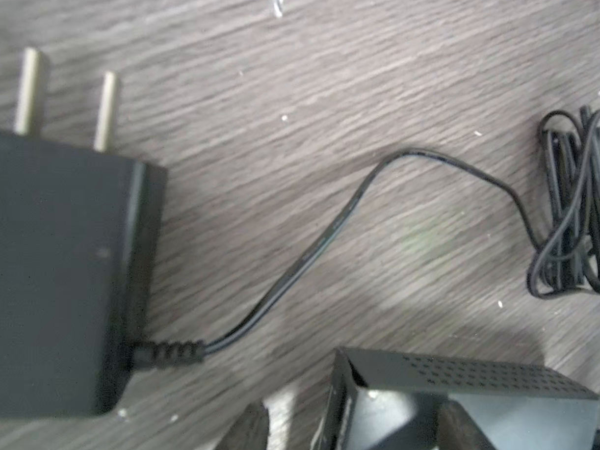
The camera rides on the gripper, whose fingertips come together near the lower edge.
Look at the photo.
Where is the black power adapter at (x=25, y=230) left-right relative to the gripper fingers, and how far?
5.6 centimetres left
